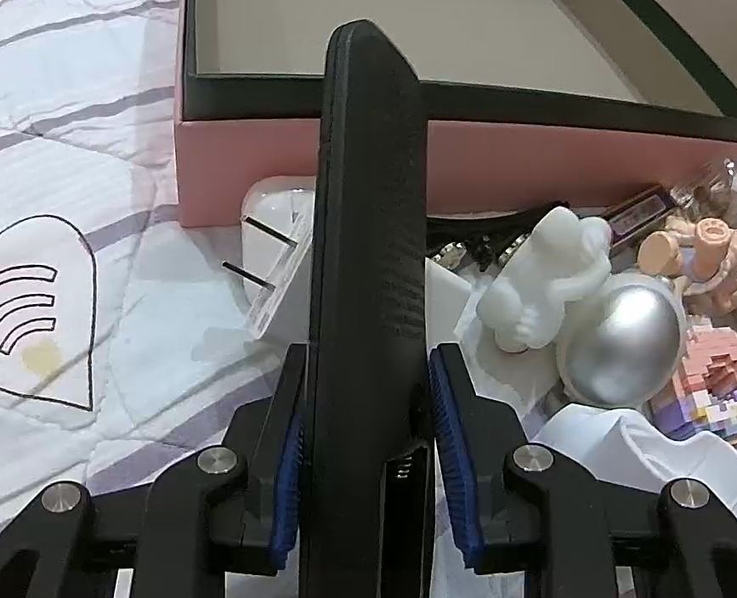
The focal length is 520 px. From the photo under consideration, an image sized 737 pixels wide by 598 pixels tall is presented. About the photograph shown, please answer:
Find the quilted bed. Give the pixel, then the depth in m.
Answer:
(42, 176), 0.153 m

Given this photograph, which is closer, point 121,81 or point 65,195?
point 65,195

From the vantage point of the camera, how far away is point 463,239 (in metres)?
0.18

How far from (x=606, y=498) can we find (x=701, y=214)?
0.657 feet

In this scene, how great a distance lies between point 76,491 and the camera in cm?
6.9

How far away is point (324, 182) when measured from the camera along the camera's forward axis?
0.10 m

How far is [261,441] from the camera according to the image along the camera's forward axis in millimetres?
85

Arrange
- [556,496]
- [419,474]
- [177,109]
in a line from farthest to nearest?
[177,109] → [419,474] → [556,496]

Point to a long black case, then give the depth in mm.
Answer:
(369, 261), 97 mm

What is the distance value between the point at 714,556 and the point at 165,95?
220mm

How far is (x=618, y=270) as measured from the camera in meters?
0.19

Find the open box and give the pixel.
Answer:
(382, 23)

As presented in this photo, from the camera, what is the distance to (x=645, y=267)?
0.580 feet

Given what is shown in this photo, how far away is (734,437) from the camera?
151mm

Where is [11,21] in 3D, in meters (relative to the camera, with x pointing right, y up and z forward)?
(-0.179, 0.130, 0.188)

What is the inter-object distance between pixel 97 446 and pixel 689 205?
0.26 metres

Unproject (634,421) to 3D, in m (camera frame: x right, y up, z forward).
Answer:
(0.074, -0.037, 0.132)

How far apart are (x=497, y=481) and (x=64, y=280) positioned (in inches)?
5.16

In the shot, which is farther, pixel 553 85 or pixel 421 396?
pixel 553 85

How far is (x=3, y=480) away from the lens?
0.11 metres
